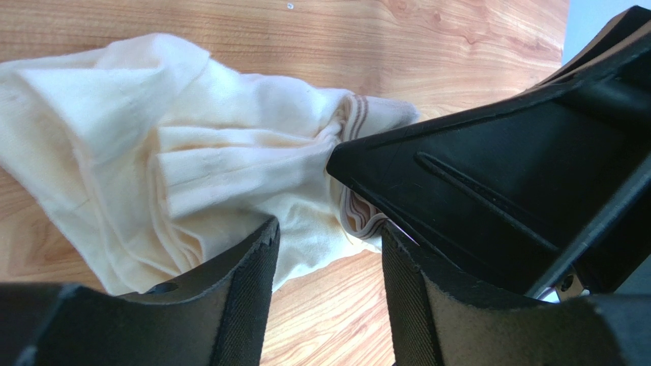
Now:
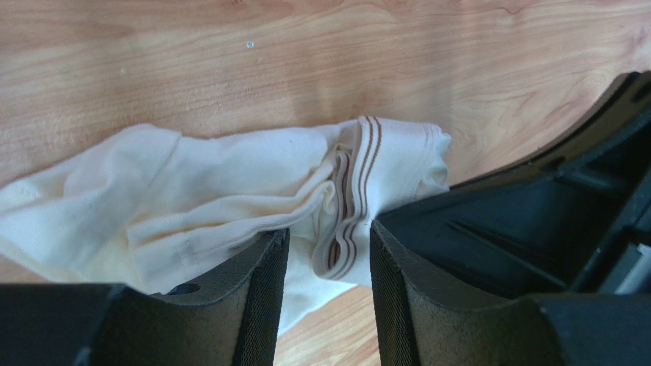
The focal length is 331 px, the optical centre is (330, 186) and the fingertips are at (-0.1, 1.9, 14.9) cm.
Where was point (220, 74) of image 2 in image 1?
[263, 25]
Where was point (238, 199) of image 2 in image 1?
[263, 131]
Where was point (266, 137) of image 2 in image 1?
[287, 81]
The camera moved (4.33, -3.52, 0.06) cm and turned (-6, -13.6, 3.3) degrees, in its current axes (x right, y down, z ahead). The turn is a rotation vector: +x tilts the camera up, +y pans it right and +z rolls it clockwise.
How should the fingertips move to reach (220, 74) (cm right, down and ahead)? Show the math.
Same point in image 1: (263, 25)
Lens distortion: small
Without the rotation = (263, 25) rotated by (6, 13.6, -3.3) degrees = (331, -14)
Parallax in x = 331 - 220 = 111 px
Pixels from centre = 331 - 330 = 1 px
Depth = (focal length * move right - pixels from centre * move ahead) / parallax = (331 * 4.33 - 1 * 0.06) / 111 = (1433.23 - 0.06) / 111 = 1433.17 / 111 = 12.9 cm
Right of the camera = (x - centre x) * depth / focal length = (220 - 330) * 12.9 / 331 = -4.3 cm
Down from the camera = (y - centre y) * depth / focal length = (74 - 186) * 12.9 / 331 = -4.4 cm
From the fingertips = (right, down, depth) - fingertips = (-4.3, -4.4, 12.9) - (-0.1, 1.9, 14.9) = (-4.2, -6.3, -2.0) cm
Between the fingers? no
